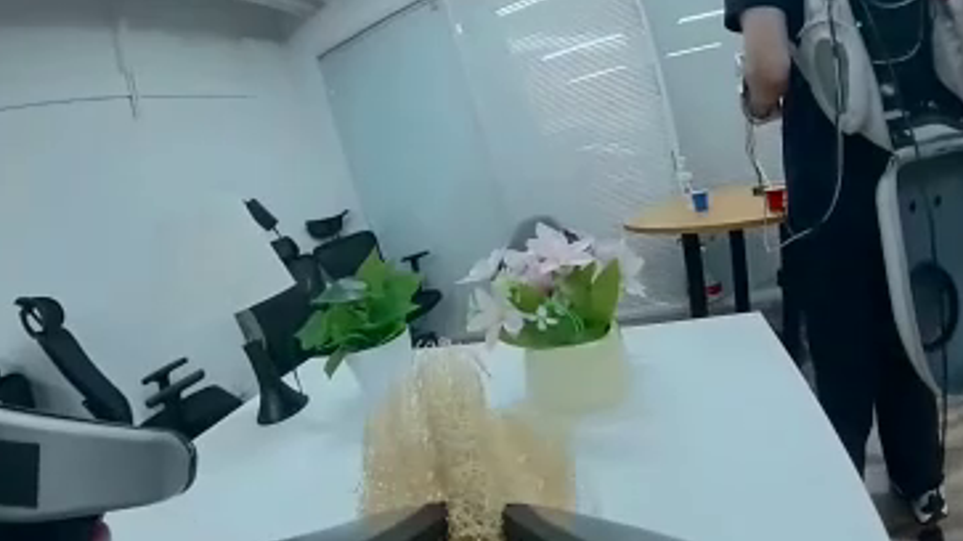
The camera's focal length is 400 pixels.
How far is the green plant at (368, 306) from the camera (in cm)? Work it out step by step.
True size ~ 18.6 cm
Edges: (308, 349), (414, 274)
Size in pixels = sqrt((414 - 308)**2 + (349 - 274)**2) = 130 px
Distance = focal length * true size / size in pixels = 400 * 18.6 / 130 = 57.2 cm
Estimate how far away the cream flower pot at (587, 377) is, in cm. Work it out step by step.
True size ~ 12.0 cm
Edges: (525, 391), (628, 363)
Size in pixels = sqrt((628 - 525)**2 + (391 - 363)**2) = 107 px
Distance = focal length * true size / size in pixels = 400 * 12.0 / 107 = 44.9 cm
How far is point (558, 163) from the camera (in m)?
2.261
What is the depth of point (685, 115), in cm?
193.8
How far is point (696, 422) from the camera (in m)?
0.350
